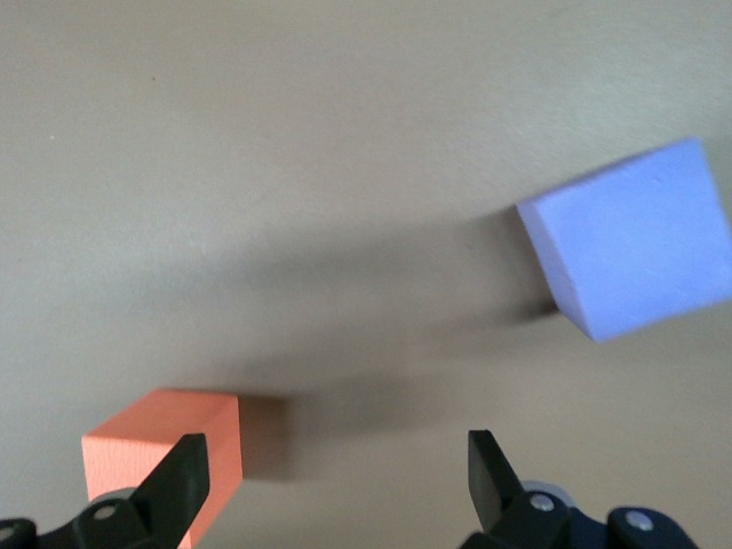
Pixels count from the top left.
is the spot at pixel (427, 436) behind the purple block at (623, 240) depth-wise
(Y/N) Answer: Y
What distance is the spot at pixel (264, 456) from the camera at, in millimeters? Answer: 281 millimeters or so.
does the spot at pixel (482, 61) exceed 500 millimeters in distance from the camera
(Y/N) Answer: N
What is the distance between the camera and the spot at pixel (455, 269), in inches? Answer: I'd estimate 9.3 inches.
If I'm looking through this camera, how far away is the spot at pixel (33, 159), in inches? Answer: It's about 10.8 inches away.
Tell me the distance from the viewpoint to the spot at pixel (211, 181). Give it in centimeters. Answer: Its depth is about 25.4 centimeters.
